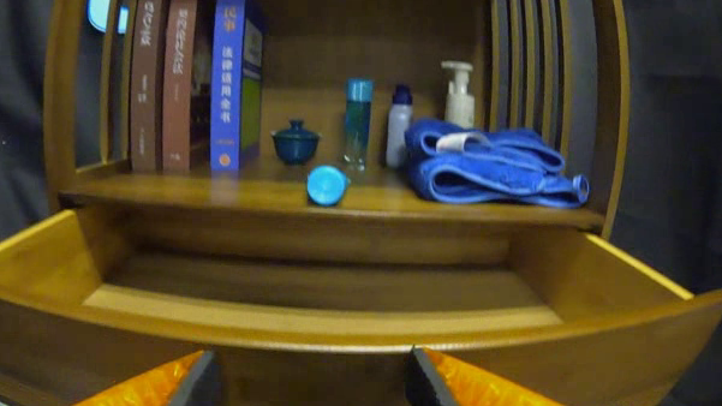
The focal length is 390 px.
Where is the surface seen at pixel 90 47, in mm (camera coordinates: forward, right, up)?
(784, -704, 478)

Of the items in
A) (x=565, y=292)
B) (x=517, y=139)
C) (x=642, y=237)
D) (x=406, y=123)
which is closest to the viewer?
(x=565, y=292)

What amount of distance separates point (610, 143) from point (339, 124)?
430mm

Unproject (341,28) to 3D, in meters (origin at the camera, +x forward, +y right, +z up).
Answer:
(0.602, -0.026, 0.336)

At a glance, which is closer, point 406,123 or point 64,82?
point 64,82

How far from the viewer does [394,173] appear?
1.709 feet

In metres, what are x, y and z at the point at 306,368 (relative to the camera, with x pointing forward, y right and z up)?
(0.138, -0.019, -0.073)

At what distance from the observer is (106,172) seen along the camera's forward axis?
378mm

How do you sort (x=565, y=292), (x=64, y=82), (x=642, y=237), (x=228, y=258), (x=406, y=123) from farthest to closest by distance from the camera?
(x=642, y=237), (x=406, y=123), (x=228, y=258), (x=565, y=292), (x=64, y=82)

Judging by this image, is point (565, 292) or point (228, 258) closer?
point (565, 292)

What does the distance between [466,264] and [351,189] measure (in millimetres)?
195

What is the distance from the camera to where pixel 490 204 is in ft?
1.204

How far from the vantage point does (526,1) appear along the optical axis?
0.468 metres

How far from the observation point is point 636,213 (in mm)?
780

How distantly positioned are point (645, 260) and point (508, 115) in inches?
22.57

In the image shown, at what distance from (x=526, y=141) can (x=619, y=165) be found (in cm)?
11.2

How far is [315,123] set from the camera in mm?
634

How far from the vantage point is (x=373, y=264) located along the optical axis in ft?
1.536

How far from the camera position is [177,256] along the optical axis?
43.6 centimetres

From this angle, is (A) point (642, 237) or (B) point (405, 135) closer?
(B) point (405, 135)

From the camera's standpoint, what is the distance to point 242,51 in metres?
0.444

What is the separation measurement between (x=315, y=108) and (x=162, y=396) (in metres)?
0.587

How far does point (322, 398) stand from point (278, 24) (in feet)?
2.085
